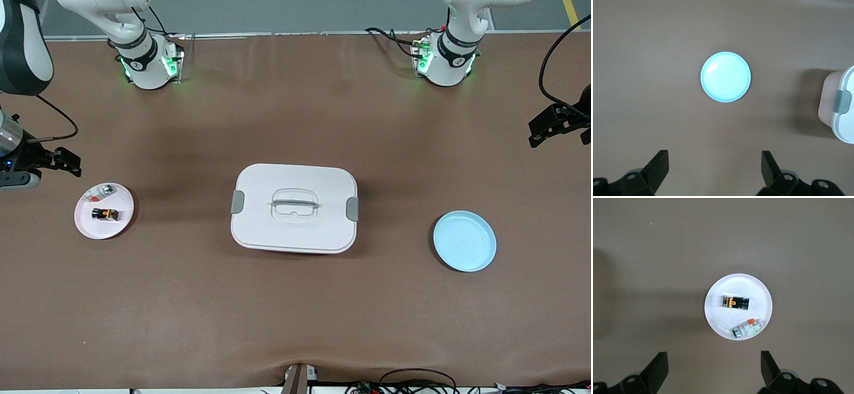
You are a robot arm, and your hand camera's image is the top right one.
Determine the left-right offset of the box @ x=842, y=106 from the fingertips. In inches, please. Lining my fingers up with the box @ x=842, y=106 takes a sideways move of 13.3 inches right.
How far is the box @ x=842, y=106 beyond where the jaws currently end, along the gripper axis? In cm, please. Only counting the approach direction, the box @ x=842, y=106 is forward of the fingertip plane by 27.8 centimetres.
